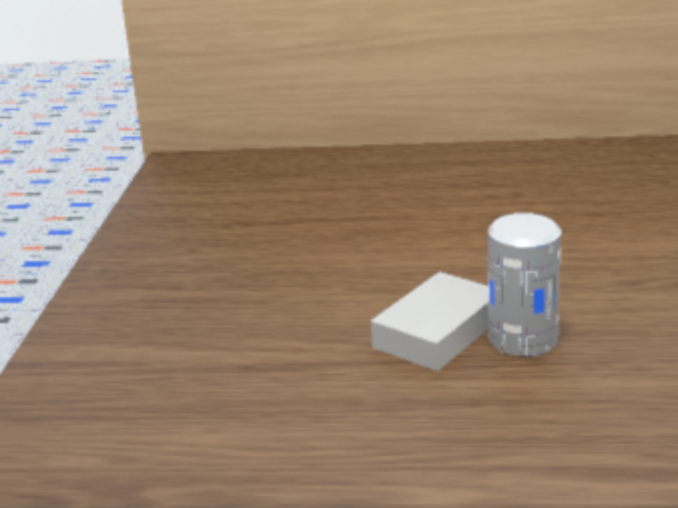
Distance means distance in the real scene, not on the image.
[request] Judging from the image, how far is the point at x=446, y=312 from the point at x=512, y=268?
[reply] 9 cm
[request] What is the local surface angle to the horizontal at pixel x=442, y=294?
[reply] 0°
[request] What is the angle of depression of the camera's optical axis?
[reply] 26°
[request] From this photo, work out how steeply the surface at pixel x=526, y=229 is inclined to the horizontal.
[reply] 1°
